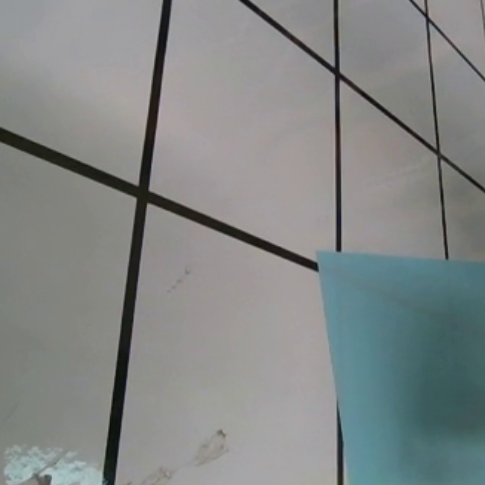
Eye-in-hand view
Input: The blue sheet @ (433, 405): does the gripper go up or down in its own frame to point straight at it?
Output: down
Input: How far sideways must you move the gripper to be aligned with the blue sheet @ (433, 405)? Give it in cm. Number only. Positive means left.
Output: -9.2
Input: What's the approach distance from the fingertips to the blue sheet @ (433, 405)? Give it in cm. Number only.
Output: 14.1
